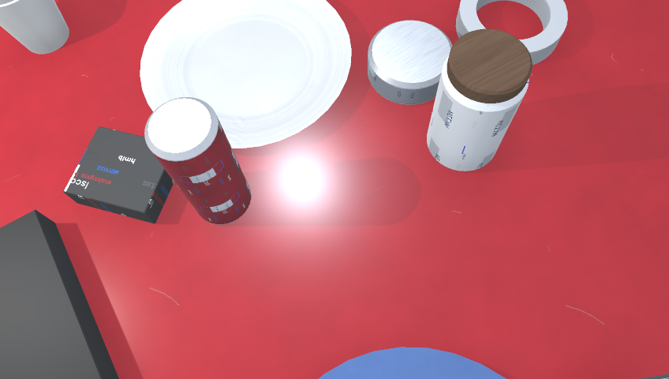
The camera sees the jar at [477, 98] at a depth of 384 mm.
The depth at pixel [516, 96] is 393 mm.
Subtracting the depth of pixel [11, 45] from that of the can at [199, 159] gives -213 mm.
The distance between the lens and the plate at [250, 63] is 549 mm.
